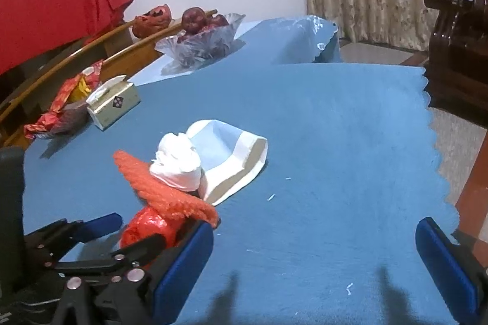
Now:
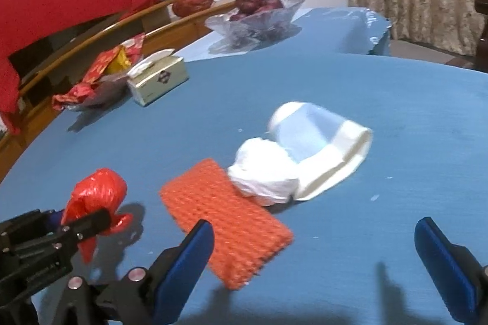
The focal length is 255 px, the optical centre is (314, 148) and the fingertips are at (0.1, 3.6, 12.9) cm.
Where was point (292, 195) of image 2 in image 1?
[201, 201]
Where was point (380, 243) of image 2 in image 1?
[272, 238]
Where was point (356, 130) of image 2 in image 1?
[251, 140]
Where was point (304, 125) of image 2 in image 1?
[211, 139]
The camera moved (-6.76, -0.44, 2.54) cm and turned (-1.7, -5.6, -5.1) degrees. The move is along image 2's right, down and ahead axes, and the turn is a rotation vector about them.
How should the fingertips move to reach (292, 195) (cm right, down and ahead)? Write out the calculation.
Same point in image 1: (201, 201)
Lens distortion: too large to triangulate
Depth by eye ≈ 19.7 cm
Right of the camera = (x - centre x) × depth / focal length = (292 - 314) × 19.7 / 255 = -1.7 cm
Down from the camera = (y - centre y) × depth / focal length = (195 - 148) × 19.7 / 255 = 3.6 cm
From the fingertips = (right, down, depth) - fingertips = (-1.7, 3.6, 19.7) - (0.1, 3.6, 12.9) = (-1.8, 0.0, 6.8) cm
Is that point where the fingertips would close? no
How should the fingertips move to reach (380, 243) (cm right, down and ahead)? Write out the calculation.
Same point in image 1: (272, 238)
Lens distortion: too large to triangulate
Depth by eye ≈ 16.9 cm
Right of the camera ≈ 4.7 cm
Down from the camera ≈ 6.8 cm
From the fingertips = (right, down, depth) - fingertips = (4.7, 6.8, 16.9) - (0.1, 3.6, 12.9) = (4.6, 3.2, 4.0) cm
Is that point where the fingertips would close? no
